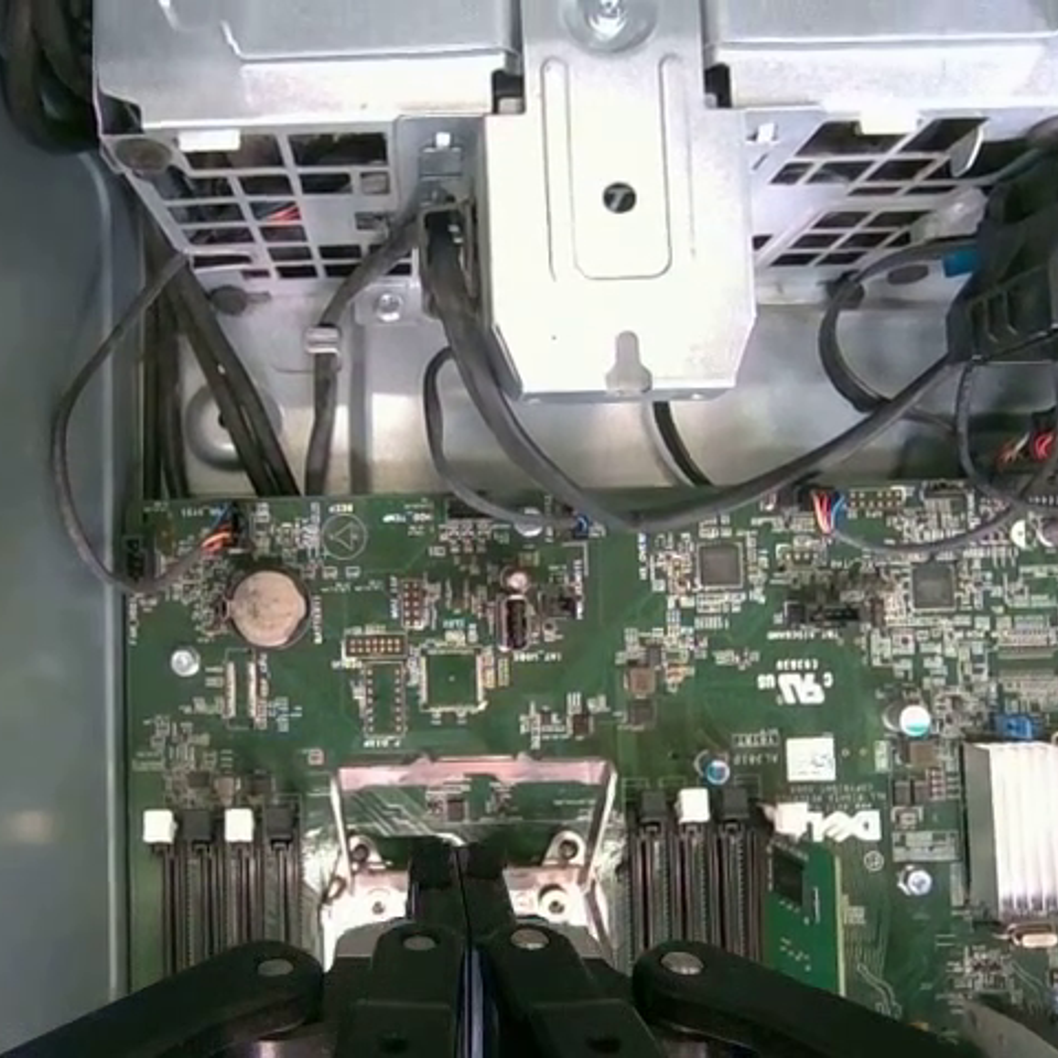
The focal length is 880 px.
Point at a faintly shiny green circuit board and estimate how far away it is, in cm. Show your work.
Location: (752, 649)
Edge pixels: (129, 745), (959, 770)
Size in pixels = sqrt((959 - 129)^2 + (770 - 745)^2) = 830 px
Physical size: about 22.5 cm
Distance from the camera = focal length * physical size / size in pixels = 880 * 22.5 / 830 = 23.9 cm
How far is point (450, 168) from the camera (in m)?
0.180
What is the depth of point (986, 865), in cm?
22.5
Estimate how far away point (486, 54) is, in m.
0.163
